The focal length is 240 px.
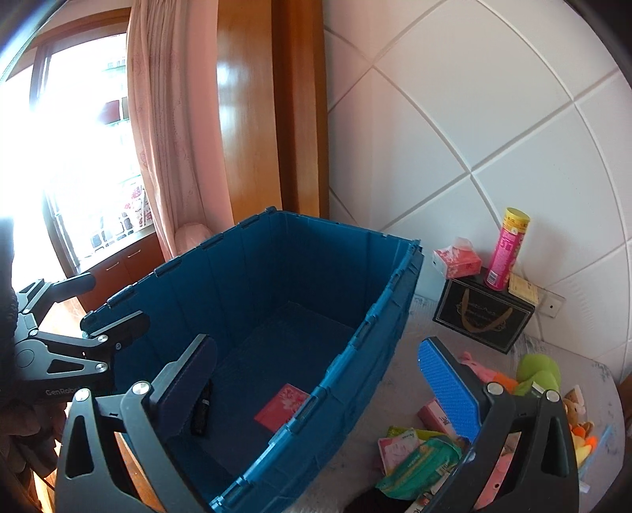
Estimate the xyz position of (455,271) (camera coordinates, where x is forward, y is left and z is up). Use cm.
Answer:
(54.1, -35.4, -1.2)

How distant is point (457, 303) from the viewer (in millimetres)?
590

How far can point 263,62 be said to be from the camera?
1.746ft

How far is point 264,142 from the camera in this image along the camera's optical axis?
2.269 ft

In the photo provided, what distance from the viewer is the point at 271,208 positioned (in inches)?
25.22

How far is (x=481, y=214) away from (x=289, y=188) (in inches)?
23.92

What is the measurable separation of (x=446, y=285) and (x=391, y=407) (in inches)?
13.99

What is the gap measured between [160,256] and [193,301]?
3.824 ft

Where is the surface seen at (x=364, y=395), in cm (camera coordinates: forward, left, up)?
(30.0, -6.9, -17.9)

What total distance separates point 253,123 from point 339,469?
37.88 inches

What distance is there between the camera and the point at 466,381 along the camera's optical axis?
71mm

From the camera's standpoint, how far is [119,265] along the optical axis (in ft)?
3.671

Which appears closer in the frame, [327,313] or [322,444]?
[322,444]

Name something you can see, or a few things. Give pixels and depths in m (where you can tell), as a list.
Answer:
- pink cylindrical tube (508,249): 0.440 m
- black box (484,316): 0.538 m
- green crinkly pouch (421,466)
- pale mottled tabletop (427,316): 0.696 m

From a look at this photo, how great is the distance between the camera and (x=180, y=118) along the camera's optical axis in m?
1.059

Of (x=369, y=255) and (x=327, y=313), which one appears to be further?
(x=327, y=313)

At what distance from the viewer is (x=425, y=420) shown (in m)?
0.403

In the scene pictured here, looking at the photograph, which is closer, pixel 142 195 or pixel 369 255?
pixel 369 255
